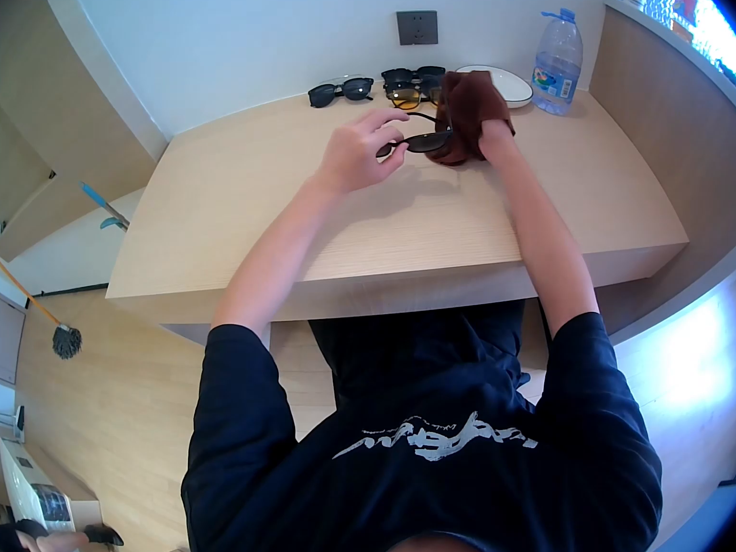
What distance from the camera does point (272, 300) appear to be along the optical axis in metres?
0.351

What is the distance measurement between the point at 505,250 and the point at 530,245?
40 mm

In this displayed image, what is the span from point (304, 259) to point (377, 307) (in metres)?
0.151

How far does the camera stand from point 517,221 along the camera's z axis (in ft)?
1.089

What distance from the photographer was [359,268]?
1.208 ft

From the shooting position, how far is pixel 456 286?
41.5 cm

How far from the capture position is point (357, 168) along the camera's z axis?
12.69 inches

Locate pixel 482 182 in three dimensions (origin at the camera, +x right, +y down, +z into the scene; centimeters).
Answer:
(17.0, -13.7, 39.6)

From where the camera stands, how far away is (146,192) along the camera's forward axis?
51.2 cm

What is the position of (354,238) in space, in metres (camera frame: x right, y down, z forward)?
(-0.017, -0.048, 0.377)

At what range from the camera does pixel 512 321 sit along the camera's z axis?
1.843 feet

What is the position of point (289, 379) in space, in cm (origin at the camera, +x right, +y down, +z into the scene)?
(-32.2, 43.1, 113.4)

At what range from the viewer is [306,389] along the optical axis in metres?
1.139

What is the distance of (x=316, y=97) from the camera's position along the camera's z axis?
526 millimetres
